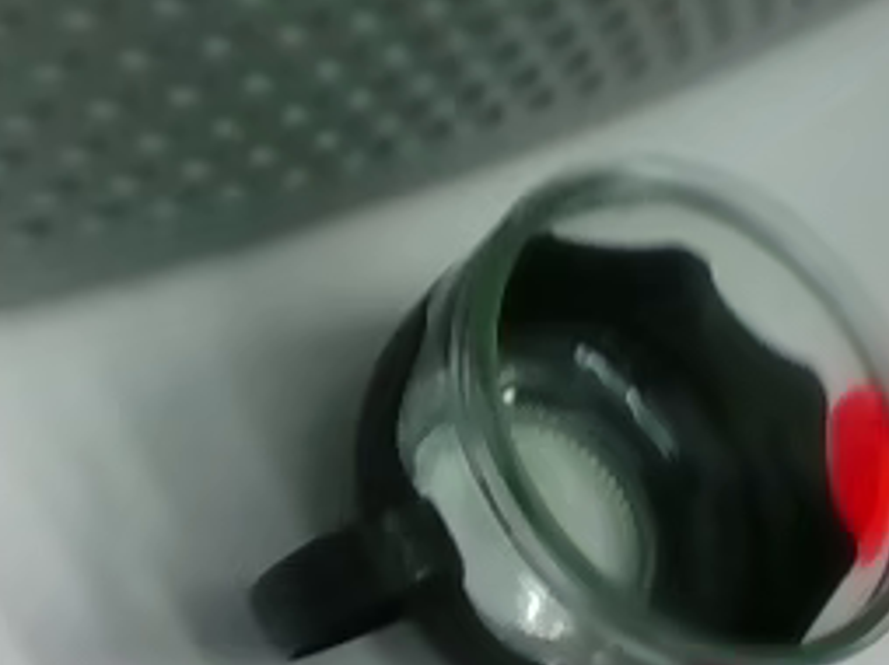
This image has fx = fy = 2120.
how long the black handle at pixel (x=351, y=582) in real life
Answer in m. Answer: 0.03
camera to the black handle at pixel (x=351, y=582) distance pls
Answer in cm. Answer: 27
